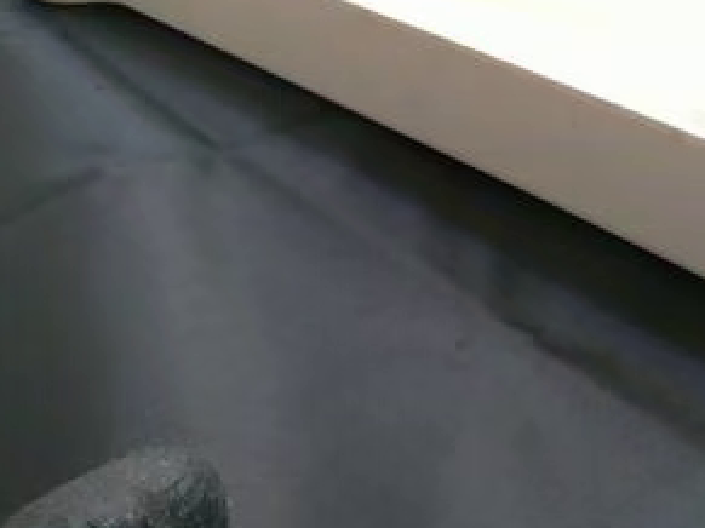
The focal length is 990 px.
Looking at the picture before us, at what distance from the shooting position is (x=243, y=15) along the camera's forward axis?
340 millimetres

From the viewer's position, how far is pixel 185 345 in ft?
0.77

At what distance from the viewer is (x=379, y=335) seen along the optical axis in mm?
233

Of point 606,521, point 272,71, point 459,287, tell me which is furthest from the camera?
point 272,71

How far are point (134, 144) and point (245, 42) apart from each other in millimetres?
58

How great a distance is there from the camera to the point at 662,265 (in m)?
0.25

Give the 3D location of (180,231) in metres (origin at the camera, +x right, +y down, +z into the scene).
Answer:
(-0.045, -0.008, 0.272)

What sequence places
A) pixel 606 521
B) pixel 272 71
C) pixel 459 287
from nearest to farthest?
pixel 606 521, pixel 459 287, pixel 272 71

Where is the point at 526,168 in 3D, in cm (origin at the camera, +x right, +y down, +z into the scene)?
(4.8, -2.6, 26.7)

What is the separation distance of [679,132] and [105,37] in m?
0.22

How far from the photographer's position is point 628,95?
0.787 ft

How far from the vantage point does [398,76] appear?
0.29 m

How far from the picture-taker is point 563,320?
0.764ft

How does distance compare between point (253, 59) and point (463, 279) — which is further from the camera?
point (253, 59)

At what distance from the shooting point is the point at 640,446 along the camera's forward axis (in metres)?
0.20

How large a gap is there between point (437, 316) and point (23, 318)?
0.10 metres

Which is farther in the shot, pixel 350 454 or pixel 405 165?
pixel 405 165

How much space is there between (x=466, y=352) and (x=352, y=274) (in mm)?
41

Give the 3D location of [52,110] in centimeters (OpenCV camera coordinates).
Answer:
(-9.3, -4.8, 32.9)

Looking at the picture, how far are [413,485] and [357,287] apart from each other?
66mm

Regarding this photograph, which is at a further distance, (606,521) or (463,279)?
(463,279)

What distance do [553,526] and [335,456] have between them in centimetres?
4.7

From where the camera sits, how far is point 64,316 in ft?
0.81
